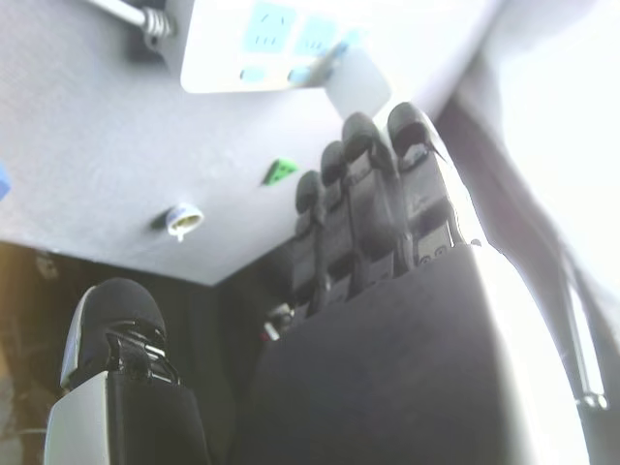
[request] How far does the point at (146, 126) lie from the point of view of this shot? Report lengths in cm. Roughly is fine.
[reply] It's 25 centimeters away.
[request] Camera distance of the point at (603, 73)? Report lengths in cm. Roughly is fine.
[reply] Looks like 43 centimeters.
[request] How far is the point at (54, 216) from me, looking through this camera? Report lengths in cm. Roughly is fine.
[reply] About 27 centimeters.
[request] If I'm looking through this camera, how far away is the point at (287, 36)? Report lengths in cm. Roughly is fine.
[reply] It's roughly 21 centimeters from the lens.
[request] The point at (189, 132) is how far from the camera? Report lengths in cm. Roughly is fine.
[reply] Maybe 29 centimeters.
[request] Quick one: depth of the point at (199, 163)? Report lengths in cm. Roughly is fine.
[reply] 33 centimeters from the camera.
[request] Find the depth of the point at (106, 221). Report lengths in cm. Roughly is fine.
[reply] Its depth is about 32 centimeters.
